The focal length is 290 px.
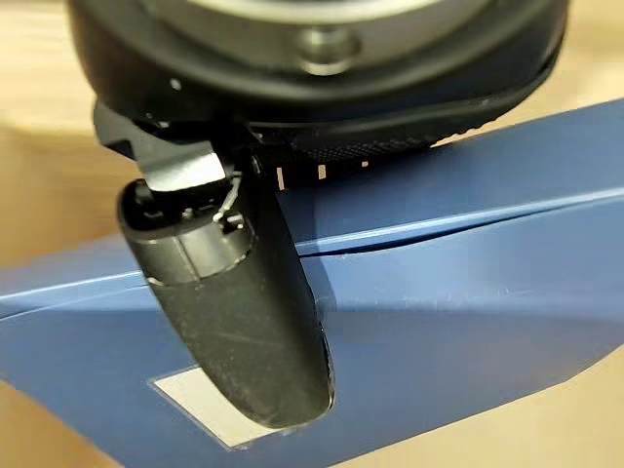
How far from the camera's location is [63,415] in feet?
0.407

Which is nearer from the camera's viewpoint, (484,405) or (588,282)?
(588,282)

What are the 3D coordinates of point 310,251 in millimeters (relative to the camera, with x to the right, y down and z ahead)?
(0, 2, 85)

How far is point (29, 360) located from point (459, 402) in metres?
0.210

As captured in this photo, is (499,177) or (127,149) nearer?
(127,149)

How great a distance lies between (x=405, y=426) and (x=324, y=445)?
54 mm

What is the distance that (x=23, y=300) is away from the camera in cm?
8.3

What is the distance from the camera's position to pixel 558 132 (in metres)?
0.105

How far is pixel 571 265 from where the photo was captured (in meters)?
0.108

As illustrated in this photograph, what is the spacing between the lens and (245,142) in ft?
0.209

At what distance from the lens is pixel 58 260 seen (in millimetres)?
94

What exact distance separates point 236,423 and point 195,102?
15.4cm

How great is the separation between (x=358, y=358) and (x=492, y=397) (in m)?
0.118

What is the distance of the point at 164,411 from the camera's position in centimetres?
12.9

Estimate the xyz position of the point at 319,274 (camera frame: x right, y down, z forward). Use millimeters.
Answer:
(2, 10, 91)

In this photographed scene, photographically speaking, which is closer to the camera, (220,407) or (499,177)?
(499,177)

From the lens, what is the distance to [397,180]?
0.095 metres
